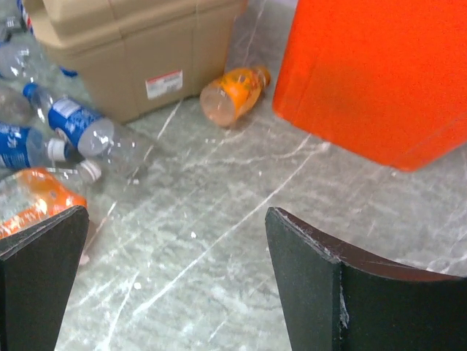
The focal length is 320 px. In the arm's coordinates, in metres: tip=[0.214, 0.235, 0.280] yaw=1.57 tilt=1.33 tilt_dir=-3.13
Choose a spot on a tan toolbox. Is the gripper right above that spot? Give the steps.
Tan toolbox: at (143, 47)
Going straight down, the gripper lands at: (198, 287)
Offset right in the picture: about -0.055 m
Offset up in the picture: about 0.243 m
Picture right, in the arm's axes = (cos(yaw), sin(yaw)) = (cos(1.57), sin(1.57)) = (0.001, 1.000)
Picture up, in the arm's axes = (-sin(yaw), cos(yaw)) = (-1.000, 0.001)
Move = offset right * picture right + offset up * picture up = -0.055 * (0.001, 1.000) + 0.243 * (-1.000, 0.001) = (-0.243, -0.055) m
Target = tip + move = (0.214, 0.235) + (-0.243, -0.055) = (-0.029, 0.180) m
Length of the move = sqrt((-0.243)^2 + (-0.055)^2) = 0.249 m
Lined up (within 0.02 m)? 0.249 >= 0.02, so no
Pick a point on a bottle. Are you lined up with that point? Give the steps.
Bottle: at (229, 96)
Going straight down, the gripper lands at: (198, 287)
Offset right in the picture: about 0.048 m
Offset up in the picture: about 0.233 m
Picture right, in the arm's axes = (cos(yaw), sin(yaw)) = (cos(1.57), sin(1.57)) = (0.001, 1.000)
Picture up, in the arm's axes = (-sin(yaw), cos(yaw)) = (-1.000, 0.001)
Move = offset right * picture right + offset up * picture up = 0.048 * (0.001, 1.000) + 0.233 * (-1.000, 0.001) = (-0.233, 0.048) m
Target = tip + move = (0.214, 0.235) + (-0.233, 0.048) = (-0.019, 0.283) m
Length of the move = sqrt((-0.233)^2 + 0.048^2) = 0.238 m
Lined up (within 0.02 m)? 0.238 >= 0.02, so no
